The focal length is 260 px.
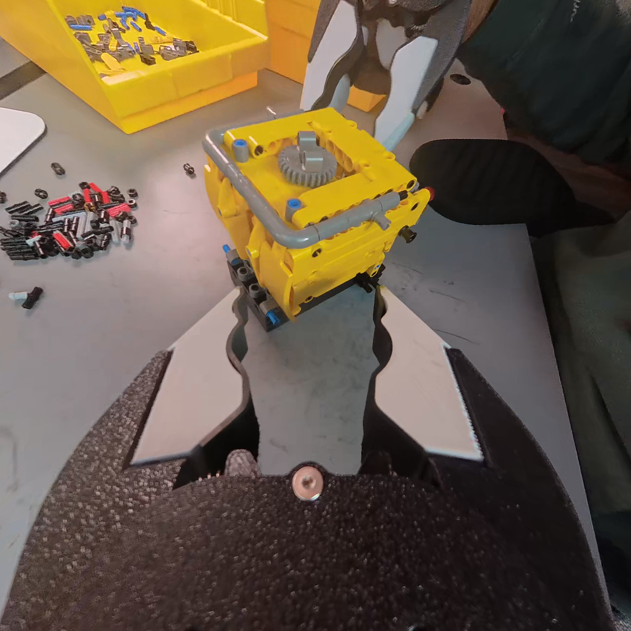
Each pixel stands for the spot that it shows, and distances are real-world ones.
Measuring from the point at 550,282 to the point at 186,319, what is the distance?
318 millimetres

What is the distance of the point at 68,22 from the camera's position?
355mm

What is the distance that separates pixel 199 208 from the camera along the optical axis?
0.246 m

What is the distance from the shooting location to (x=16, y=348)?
0.563ft

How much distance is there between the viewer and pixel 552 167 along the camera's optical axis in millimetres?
312

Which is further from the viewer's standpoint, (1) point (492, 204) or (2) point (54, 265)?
(1) point (492, 204)

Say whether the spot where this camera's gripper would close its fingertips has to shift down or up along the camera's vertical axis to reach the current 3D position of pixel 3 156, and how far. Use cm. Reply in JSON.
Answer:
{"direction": "up", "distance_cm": 13.0}

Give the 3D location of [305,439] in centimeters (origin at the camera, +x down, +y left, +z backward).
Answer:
(7.8, 0.7, -16.7)

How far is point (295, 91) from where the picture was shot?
363mm

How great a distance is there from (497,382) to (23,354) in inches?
12.90

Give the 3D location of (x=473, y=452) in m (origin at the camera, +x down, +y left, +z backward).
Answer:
(0.032, -0.037, -0.062)

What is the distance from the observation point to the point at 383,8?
0.180 meters

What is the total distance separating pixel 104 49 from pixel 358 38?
350 millimetres

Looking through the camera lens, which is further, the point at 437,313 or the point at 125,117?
the point at 125,117

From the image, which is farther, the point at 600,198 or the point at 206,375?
the point at 600,198

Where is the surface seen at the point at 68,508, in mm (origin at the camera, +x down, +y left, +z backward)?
(37, 48, -51)

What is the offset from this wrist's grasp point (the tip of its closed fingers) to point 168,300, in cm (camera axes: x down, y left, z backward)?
(0.3, 11.1, -4.7)

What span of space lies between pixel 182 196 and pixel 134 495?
0.262 m

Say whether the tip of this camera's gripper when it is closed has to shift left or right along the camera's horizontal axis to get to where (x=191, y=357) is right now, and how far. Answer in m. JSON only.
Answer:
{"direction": "left", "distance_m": 0.041}

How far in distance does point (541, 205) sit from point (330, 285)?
0.920ft

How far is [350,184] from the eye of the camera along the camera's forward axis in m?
0.126

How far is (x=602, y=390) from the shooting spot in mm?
166

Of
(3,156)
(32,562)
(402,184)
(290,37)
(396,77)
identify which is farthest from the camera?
(290,37)

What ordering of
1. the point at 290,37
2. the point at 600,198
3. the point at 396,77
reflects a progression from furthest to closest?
the point at 600,198
the point at 290,37
the point at 396,77

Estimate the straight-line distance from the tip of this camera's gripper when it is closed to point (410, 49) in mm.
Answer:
179

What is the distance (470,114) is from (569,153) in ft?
0.481

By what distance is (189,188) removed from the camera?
257 mm
